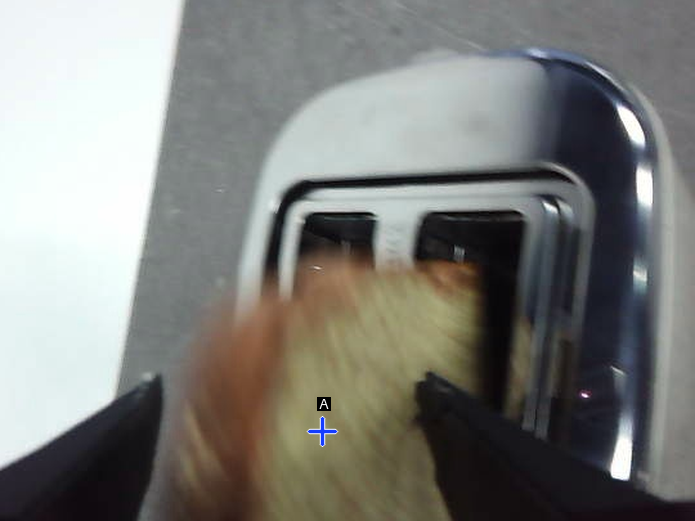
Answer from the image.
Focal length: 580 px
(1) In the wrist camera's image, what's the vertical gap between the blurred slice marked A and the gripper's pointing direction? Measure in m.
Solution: 0.023 m down
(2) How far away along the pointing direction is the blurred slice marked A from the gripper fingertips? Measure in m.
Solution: 0.018 m
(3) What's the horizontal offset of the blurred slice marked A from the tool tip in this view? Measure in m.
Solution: 0.008 m to the right
